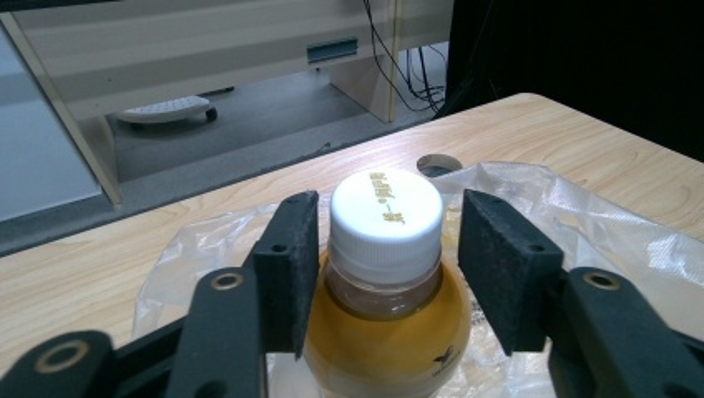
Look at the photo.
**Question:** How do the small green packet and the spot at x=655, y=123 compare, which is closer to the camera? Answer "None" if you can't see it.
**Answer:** None

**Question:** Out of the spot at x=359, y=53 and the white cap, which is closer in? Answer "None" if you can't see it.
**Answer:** the white cap

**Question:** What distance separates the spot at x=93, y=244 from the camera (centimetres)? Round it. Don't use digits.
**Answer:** thirty-one centimetres

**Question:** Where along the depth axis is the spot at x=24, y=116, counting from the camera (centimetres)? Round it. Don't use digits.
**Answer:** one hundred one centimetres

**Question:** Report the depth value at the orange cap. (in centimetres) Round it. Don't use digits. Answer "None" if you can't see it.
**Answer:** None

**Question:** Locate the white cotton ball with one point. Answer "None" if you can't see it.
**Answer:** None

